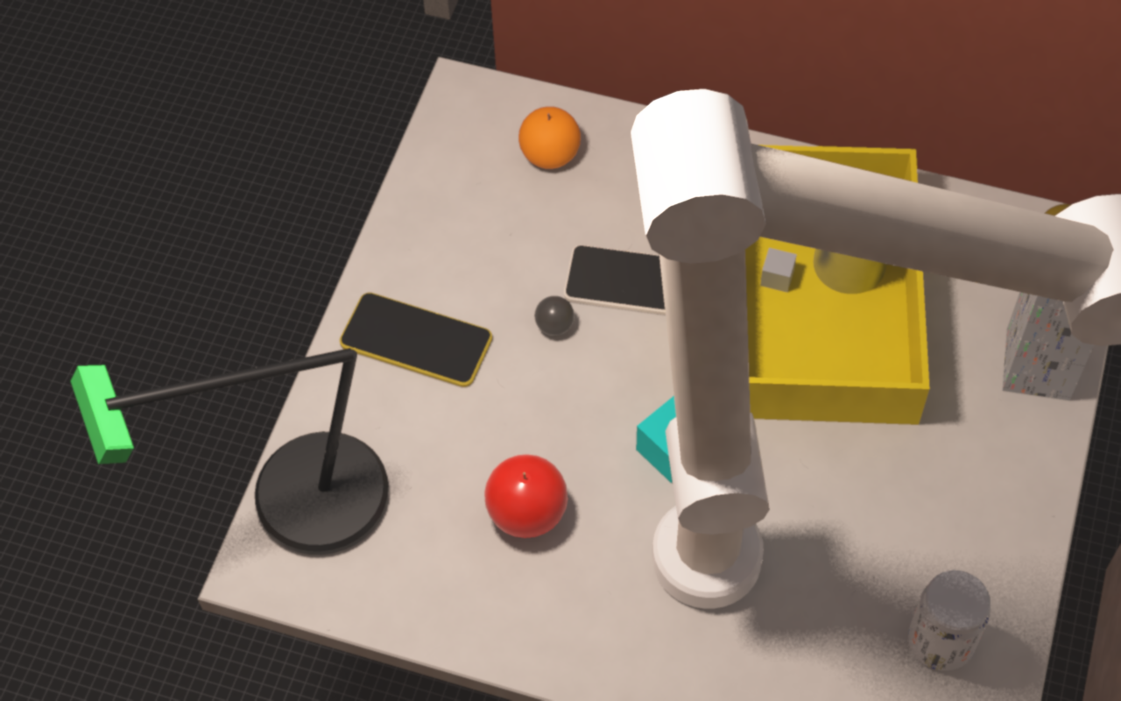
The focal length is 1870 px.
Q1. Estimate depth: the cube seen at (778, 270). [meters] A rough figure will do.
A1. Maybe 2.0 m.

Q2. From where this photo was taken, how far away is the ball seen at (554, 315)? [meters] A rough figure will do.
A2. Somewhere near 2.0 m.

